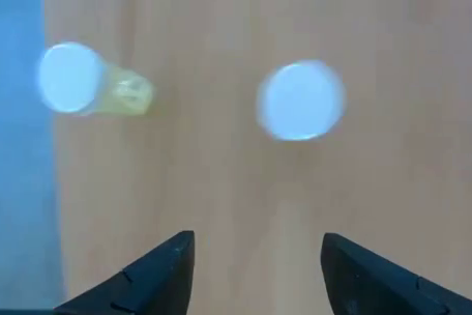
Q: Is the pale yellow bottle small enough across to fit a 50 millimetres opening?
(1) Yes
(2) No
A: 1
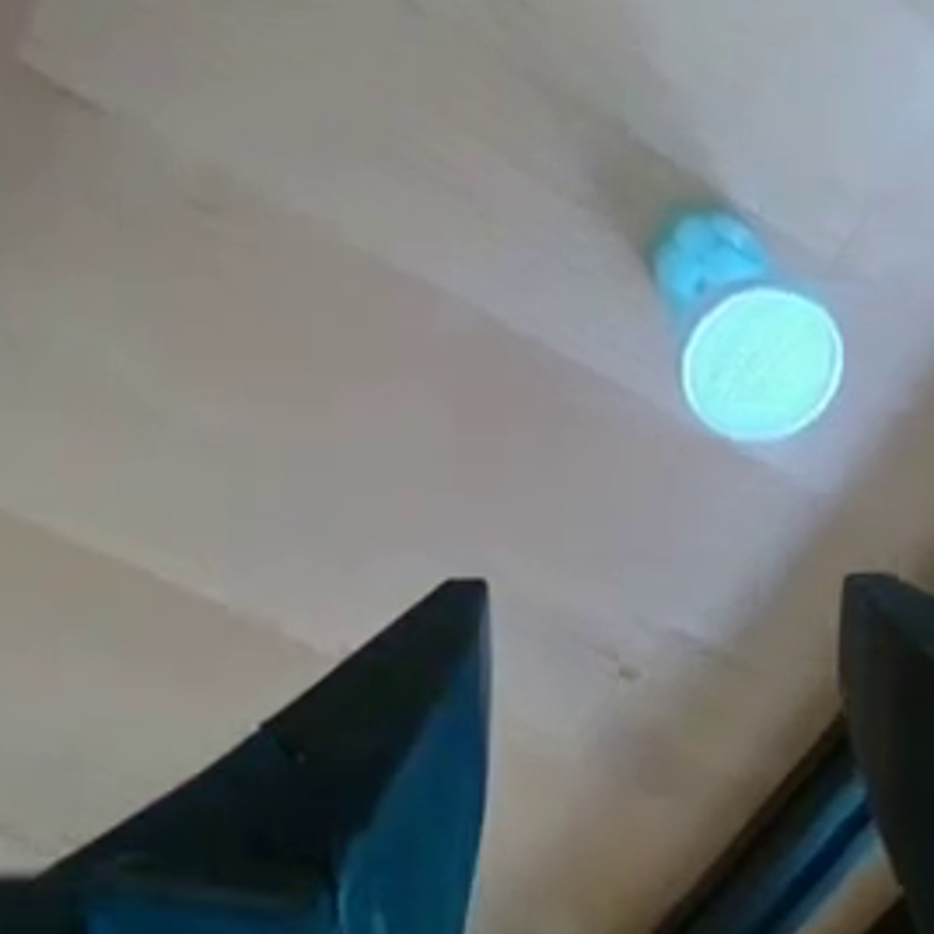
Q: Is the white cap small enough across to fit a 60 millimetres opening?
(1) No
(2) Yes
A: 2
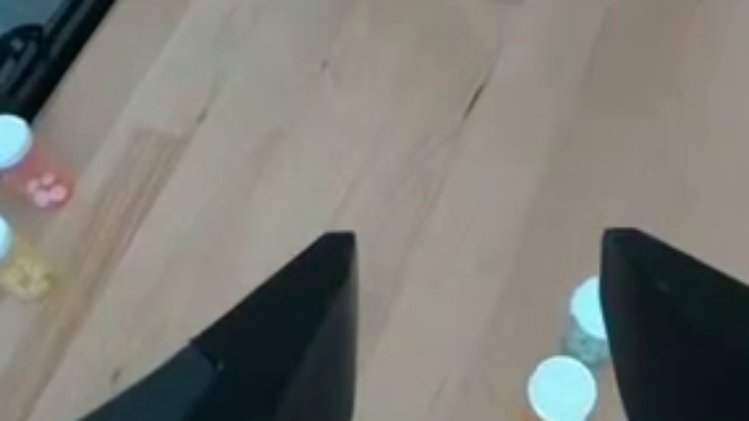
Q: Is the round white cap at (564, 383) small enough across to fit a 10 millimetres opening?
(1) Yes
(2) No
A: 2
